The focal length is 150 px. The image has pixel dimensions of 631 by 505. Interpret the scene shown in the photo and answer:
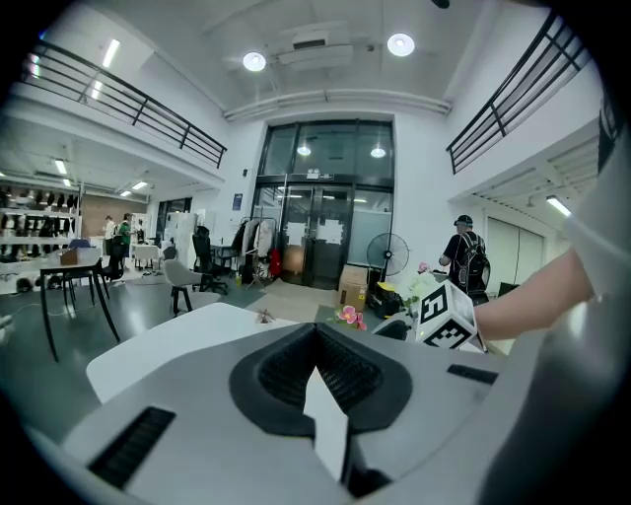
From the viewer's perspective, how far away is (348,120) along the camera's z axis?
343.5 cm

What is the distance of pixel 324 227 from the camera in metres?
3.589

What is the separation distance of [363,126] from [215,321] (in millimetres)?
4998

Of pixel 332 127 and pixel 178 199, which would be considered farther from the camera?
pixel 178 199

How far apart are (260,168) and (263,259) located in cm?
275.0

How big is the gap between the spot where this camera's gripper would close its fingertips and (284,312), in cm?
239.3

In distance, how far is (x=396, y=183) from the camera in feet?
9.886

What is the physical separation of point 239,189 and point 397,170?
13.483 feet

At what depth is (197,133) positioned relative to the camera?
2.834 meters

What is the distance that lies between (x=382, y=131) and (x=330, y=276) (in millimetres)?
4155

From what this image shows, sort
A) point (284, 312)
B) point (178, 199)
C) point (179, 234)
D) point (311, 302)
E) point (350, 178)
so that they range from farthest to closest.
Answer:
point (178, 199), point (179, 234), point (350, 178), point (311, 302), point (284, 312)

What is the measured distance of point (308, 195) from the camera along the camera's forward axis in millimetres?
3671

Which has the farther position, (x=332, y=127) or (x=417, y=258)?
(x=332, y=127)

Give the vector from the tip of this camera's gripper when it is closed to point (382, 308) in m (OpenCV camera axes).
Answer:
(1.134, 0.936, 2.179)

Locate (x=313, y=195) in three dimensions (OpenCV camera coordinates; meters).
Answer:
(-0.022, -1.351, 3.641)

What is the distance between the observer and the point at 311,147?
3718 mm

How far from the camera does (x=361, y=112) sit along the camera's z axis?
305.0cm

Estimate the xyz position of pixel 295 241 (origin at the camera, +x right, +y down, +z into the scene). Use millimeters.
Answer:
(-473, -209, 3771)

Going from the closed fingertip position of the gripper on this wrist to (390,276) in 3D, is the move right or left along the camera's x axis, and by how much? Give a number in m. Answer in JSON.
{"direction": "right", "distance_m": 1.654}

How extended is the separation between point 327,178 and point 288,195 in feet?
3.672

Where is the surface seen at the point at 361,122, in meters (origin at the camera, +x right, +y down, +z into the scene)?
(1.335, -3.568, 3.366)

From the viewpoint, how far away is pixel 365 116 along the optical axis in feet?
10.392

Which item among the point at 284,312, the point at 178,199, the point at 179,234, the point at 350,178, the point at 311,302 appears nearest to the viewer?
the point at 284,312

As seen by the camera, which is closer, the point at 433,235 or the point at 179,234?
the point at 433,235

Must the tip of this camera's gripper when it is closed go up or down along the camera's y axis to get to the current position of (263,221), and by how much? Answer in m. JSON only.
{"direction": "up", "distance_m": 0.720}

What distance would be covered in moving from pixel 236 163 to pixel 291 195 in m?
2.083

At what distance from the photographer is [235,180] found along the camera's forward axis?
3816 millimetres
